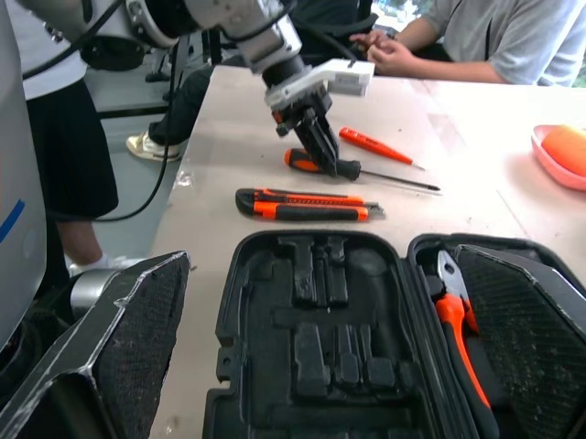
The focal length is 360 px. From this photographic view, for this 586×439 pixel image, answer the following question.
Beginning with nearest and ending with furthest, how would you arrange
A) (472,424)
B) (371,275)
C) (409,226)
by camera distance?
(472,424) < (371,275) < (409,226)

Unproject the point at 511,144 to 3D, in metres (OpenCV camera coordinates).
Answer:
(0.304, -0.099, 0.489)

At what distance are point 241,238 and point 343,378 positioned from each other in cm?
16.9

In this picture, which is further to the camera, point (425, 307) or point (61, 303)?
point (61, 303)

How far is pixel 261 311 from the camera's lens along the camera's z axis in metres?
0.283

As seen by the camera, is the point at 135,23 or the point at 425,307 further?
the point at 135,23

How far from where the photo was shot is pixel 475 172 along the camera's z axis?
44.3 centimetres

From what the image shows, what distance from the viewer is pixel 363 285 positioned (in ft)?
0.966

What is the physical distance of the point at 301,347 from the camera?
0.815 ft

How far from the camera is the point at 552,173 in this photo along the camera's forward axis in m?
0.425

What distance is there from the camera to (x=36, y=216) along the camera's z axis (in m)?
0.264

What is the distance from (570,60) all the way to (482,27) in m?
0.223

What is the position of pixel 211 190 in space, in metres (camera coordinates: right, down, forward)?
(-0.086, -0.030, 0.409)

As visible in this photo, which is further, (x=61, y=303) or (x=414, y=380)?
(x=61, y=303)

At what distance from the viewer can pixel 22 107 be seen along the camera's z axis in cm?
25.3

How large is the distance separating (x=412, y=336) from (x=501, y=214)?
21.0cm

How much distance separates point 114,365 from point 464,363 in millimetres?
242

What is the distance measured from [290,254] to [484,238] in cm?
17.1

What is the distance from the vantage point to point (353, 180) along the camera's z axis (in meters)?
0.426

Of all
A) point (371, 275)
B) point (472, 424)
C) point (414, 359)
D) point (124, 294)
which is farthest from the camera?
point (371, 275)

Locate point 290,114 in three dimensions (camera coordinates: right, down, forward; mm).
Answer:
(3, -111, 393)

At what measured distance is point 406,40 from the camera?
112.6 cm

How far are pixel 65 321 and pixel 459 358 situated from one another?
0.370m
